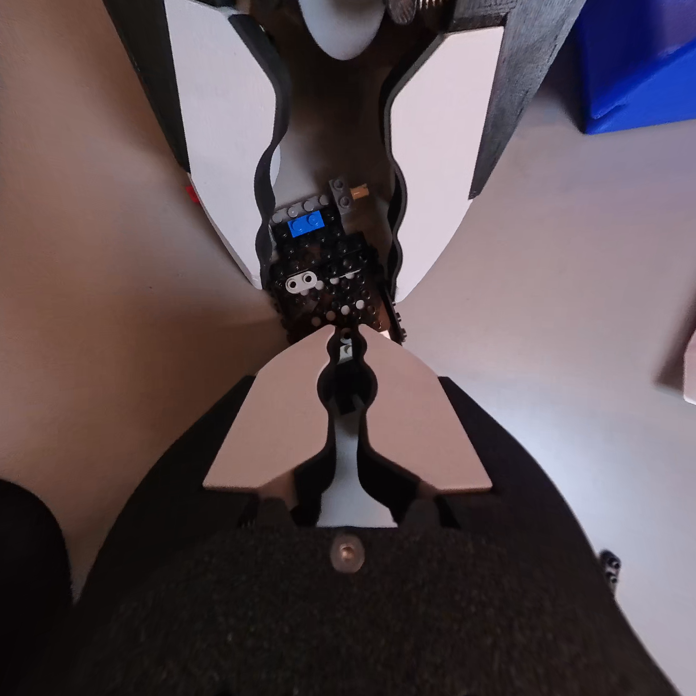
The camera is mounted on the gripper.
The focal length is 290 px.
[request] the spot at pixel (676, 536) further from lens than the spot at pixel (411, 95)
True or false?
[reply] True
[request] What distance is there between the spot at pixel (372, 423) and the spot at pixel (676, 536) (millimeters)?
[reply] Approx. 203 millimeters
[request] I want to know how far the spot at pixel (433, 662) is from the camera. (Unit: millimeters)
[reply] Approx. 39 millimeters
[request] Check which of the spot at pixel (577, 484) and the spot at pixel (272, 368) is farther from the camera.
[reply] The spot at pixel (577, 484)
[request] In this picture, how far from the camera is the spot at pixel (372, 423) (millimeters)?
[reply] Approx. 79 millimeters
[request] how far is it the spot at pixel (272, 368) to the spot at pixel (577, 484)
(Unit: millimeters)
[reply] Approx. 170 millimeters
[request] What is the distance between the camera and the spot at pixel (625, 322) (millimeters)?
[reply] Approx. 149 millimeters
